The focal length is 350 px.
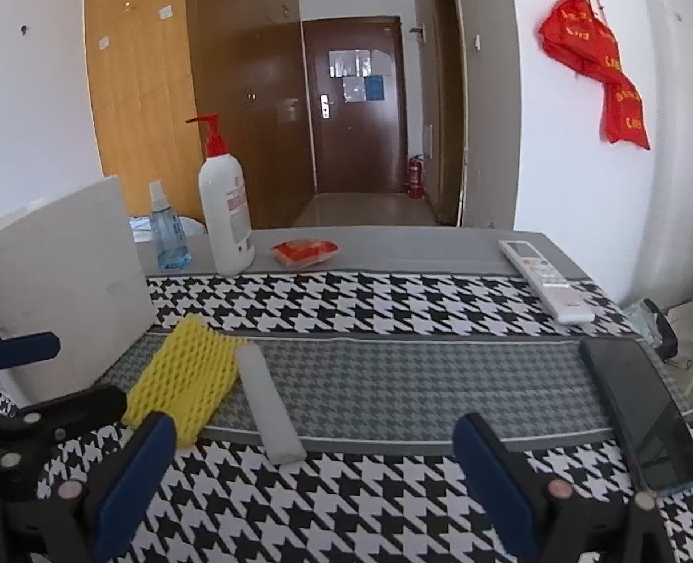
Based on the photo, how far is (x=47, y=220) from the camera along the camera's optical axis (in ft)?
0.620

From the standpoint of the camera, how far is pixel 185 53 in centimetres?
111.9

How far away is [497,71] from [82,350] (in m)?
1.624

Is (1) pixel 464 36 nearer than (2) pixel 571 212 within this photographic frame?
No

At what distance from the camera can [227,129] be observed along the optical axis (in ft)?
5.160

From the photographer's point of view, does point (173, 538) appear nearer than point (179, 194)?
Yes

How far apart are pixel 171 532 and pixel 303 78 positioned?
3812 mm

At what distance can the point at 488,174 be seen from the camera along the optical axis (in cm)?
152.6

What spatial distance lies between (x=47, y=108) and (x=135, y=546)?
1662 mm

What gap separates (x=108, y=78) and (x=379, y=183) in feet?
9.898

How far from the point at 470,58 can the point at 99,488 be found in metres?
2.066

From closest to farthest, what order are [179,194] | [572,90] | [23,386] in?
[23,386], [572,90], [179,194]

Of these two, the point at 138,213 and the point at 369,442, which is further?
the point at 138,213

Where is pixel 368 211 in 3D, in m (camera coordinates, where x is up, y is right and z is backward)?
(0.657, 0.213, -3.233)

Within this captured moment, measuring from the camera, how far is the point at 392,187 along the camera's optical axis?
12.486ft

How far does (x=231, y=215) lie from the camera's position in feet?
1.275

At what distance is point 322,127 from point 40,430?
152.54 inches

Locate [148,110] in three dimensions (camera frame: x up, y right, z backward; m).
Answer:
(0.786, -0.846, -1.237)

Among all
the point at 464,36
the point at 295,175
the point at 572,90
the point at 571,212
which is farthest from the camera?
the point at 295,175

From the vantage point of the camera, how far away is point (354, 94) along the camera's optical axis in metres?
3.355

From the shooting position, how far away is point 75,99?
1.086 m

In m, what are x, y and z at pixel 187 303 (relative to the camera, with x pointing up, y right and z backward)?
(-0.022, -0.178, -0.364)

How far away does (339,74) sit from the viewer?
3257mm
